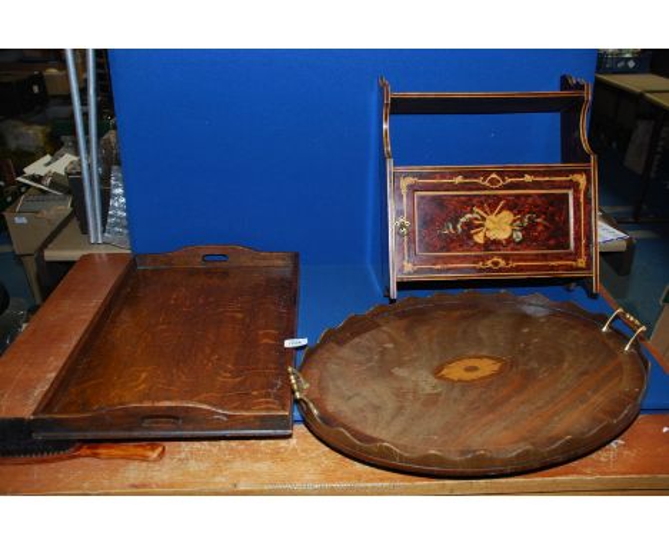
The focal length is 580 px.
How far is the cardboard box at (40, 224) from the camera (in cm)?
235.5
